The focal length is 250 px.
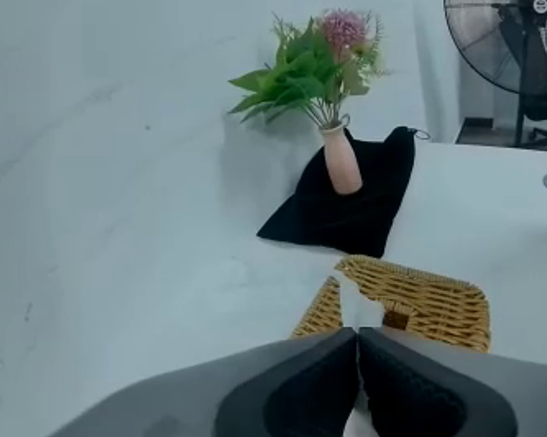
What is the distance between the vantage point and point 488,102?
4.927ft

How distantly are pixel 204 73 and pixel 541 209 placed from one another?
0.545 metres

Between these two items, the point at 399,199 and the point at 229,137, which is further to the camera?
the point at 229,137

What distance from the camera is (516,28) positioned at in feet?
1.774

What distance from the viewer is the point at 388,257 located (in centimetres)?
30.3

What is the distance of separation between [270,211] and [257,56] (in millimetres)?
281

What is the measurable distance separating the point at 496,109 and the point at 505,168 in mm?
2104

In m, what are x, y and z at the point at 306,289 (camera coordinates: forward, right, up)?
(0.333, 0.042, -0.098)

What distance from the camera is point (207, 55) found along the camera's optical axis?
343 mm

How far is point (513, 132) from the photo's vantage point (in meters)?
1.422

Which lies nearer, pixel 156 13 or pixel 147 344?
pixel 156 13

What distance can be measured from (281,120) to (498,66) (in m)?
1.070

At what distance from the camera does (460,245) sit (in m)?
0.261

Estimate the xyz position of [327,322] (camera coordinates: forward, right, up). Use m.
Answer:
(0.183, 0.039, -0.082)

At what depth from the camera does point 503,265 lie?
21.1 cm

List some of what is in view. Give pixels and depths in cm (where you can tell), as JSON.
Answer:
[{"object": "standing fan", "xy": [529, 4], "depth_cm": 42.8}, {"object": "box", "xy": [437, 304], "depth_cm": 14.6}, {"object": "tissue", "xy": [353, 301]}]

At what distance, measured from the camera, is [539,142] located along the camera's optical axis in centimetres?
107.6

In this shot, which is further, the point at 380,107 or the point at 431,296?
the point at 380,107
